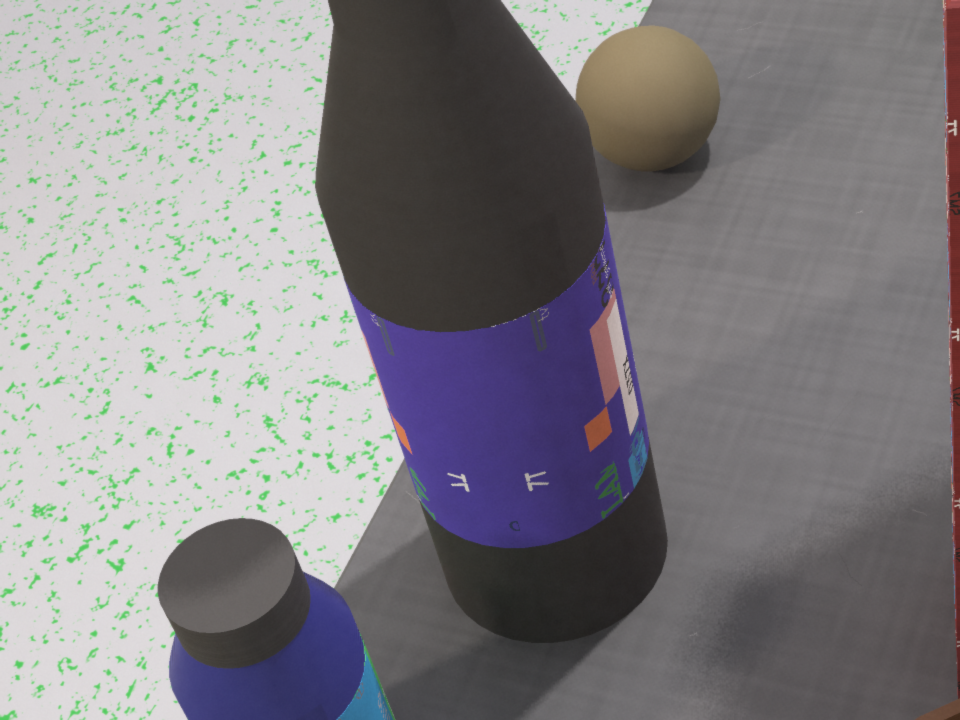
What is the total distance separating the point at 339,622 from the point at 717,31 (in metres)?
0.304

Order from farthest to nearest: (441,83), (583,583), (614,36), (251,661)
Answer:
(614,36), (583,583), (251,661), (441,83)

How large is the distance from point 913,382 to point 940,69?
135mm

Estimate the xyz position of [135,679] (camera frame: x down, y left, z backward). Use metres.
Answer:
(0.218, 0.236, -1.291)

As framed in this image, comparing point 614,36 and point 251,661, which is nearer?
point 251,661

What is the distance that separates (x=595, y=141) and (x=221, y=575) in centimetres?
23.3

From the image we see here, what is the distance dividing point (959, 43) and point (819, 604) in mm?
201

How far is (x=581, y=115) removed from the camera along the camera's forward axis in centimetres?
40.0

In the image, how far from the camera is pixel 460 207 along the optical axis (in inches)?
14.90

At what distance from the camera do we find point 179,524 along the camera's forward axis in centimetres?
138.1

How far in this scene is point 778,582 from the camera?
18.91 inches

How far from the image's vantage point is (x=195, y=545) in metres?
0.405

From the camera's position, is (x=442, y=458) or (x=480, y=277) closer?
(x=480, y=277)

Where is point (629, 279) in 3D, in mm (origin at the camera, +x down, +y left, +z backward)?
(-24, -45, -566)

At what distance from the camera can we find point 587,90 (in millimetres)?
575

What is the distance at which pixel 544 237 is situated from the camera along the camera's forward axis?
38.9cm

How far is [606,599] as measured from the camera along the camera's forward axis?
47.3cm
